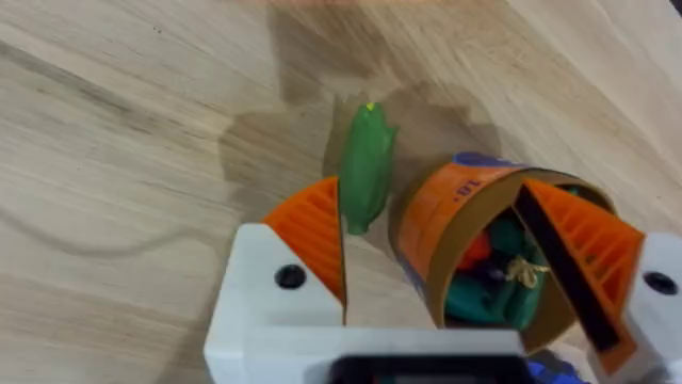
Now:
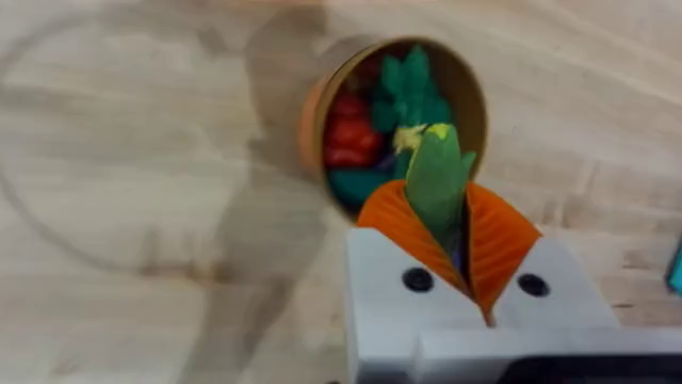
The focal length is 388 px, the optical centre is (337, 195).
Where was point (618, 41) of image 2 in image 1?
out of view
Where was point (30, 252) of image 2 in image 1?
[104, 278]
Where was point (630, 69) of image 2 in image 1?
out of view
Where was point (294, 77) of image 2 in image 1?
[426, 167]
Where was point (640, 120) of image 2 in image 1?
out of view
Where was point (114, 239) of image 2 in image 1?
[193, 283]
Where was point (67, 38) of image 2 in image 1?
[227, 74]
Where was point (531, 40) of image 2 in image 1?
[642, 184]
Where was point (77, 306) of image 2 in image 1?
[130, 340]
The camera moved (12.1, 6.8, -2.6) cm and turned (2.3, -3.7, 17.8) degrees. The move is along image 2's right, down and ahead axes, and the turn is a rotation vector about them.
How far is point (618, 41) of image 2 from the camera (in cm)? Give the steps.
Match in image 1: out of view, so can't triangulate
Depth ≈ 45.3 cm
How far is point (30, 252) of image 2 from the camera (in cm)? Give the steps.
Match in image 1: (104, 278)
Lens distortion: small
With the camera's turn undone = (104, 278) rotated by (-2.3, 3.7, -17.8) degrees = (171, 354)
Shift in x = 171 − 30 = 141 px
Pixels from centre = 171 − 337 = -166 px
Depth = (focal length × move right − pixels from centre × move ahead) / shift = (388 × 12.1 − (-166) × (-2.6)) / 141 = (4694.8 − 431.6) / 141 = 4263.2 / 141 = 30.2 cm
